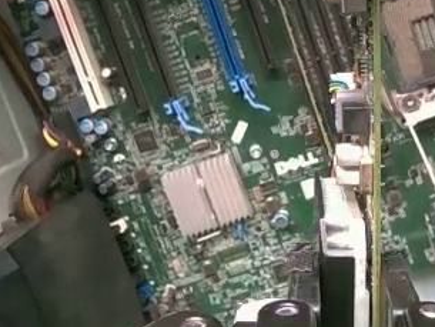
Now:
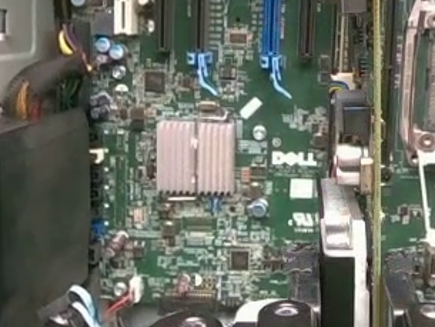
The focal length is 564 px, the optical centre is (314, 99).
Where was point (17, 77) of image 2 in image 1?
[17, 184]
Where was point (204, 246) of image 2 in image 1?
[246, 271]
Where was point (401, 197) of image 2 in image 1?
[407, 161]
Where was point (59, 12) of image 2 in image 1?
[37, 111]
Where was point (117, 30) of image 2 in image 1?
[94, 108]
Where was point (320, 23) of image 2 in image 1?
[273, 32]
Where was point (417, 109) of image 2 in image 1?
[390, 76]
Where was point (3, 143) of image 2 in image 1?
[20, 247]
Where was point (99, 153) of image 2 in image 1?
[120, 223]
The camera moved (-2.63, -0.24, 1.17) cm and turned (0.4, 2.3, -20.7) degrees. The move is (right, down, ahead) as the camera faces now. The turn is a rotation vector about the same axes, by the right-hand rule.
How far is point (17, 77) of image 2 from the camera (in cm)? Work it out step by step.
Same point in image 1: (17, 184)
Lens distortion: small
Without the rotation = (17, 184) rotated by (-0.4, -2.3, 20.7) degrees = (-24, 73)
Disparity in x = -24 − 17 = -41 px
Pixels from centre = -24 − 314 = -338 px
Depth = (focal length × move right − pixels from centre × move ahead) / disparity = (564 × (-2.63) − (-338) × 1.17) / (-41) = (-1483.32 − (-395.46)) / (-41) = -1087.86 / (-41) = 26.5 cm
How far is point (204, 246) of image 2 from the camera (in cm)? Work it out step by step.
Same point in image 1: (246, 271)
Lens distortion: small
Without the rotation = (246, 271) rotated by (-0.4, -2.3, 20.7) degrees = (165, 237)
Disparity in x = 165 − 204 = -39 px
Pixels from centre = 165 − 314 = -149 px
Depth = (focal length × move right − pixels from centre × move ahead) / disparity = (564 × (-2.63) − (-149) × 1.17) / (-39) = (-1483.32 − (-174.33)) / (-39) = -1308.99 / (-39) = 33.6 cm
